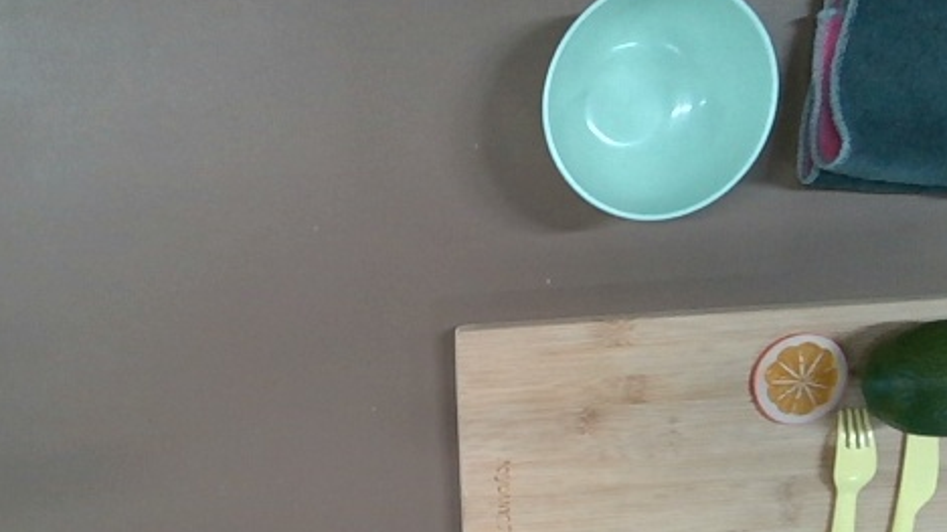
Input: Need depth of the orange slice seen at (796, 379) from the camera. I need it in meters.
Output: Roughly 0.479 meters.
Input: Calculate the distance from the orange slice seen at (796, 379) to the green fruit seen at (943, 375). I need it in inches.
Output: It's about 3.0 inches.
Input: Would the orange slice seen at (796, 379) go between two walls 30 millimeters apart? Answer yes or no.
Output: No
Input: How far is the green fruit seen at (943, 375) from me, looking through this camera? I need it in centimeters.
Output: Roughly 42.3 centimeters from the viewpoint.
